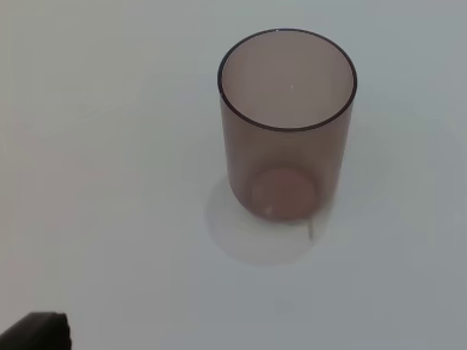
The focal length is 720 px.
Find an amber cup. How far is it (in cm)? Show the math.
Position in the image: (287, 79)
Endpoints: (287, 29), (287, 220)
Size in the image = 220 - 29 = 191 px
Physical size ≈ 10.4 cm
Distance from the camera = focal length * physical size / size in the image = 720 * 10.4 / 191 = 39.2 cm
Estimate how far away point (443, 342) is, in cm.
35.6
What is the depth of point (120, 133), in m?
0.437
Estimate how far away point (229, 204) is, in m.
0.405
